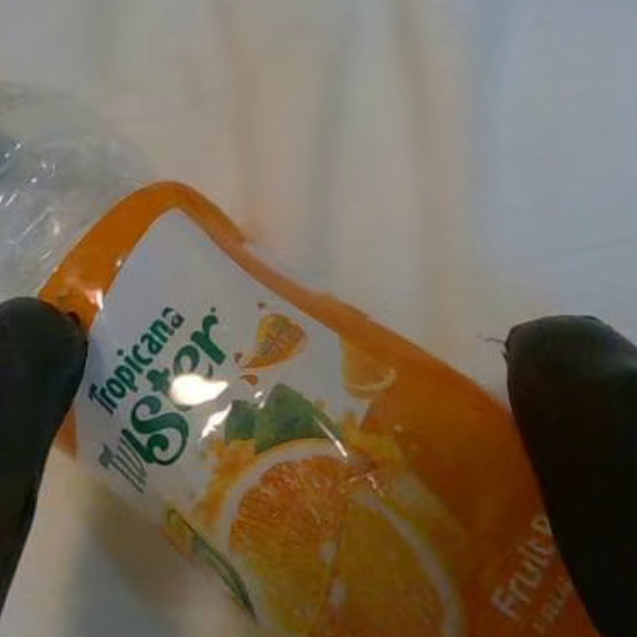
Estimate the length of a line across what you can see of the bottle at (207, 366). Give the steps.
Actual size ≈ 4.3 cm
Endpoints: (103, 478), (290, 278)
Size in the image = √((290 − 103)² + (478 − 278)²) = 274 px
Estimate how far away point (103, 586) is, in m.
0.13
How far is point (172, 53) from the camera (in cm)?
18.5
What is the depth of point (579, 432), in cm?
8.0
